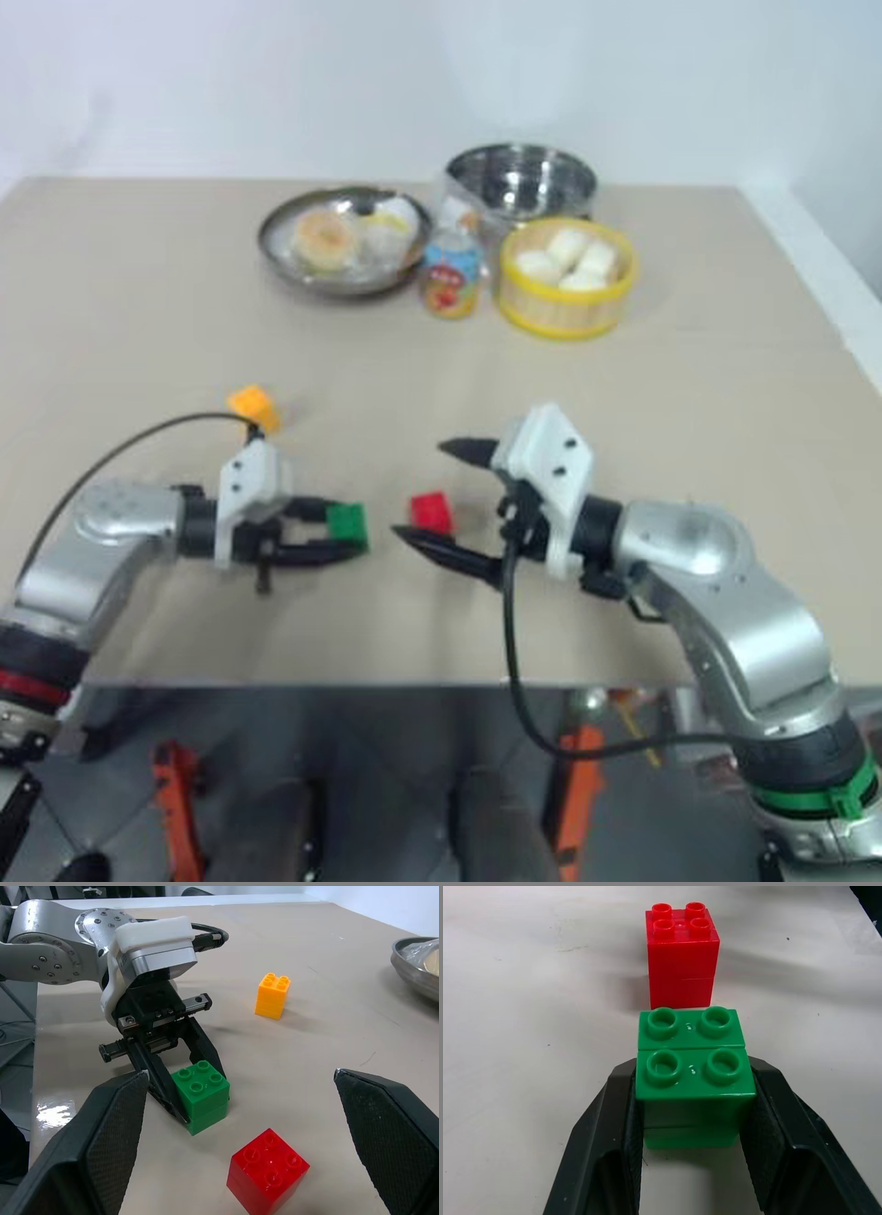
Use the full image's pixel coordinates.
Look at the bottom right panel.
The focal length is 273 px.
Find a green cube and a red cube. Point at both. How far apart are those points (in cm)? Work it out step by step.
Green cube: pixel (693, 1072), depth ≈ 7.5 cm
Red cube: pixel (682, 952), depth ≈ 11.4 cm
Offset in the image plane ≈ 4.7 cm
Depth offset = 11.4 − 7.5 = 3.9 cm
Straight-line distance = √(offset in the image plane² + depth offset²) = √(4.7² + 3.9²) = 6.1 cm
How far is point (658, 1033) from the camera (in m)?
0.082
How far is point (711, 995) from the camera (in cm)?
14.1
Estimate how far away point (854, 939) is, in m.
0.179
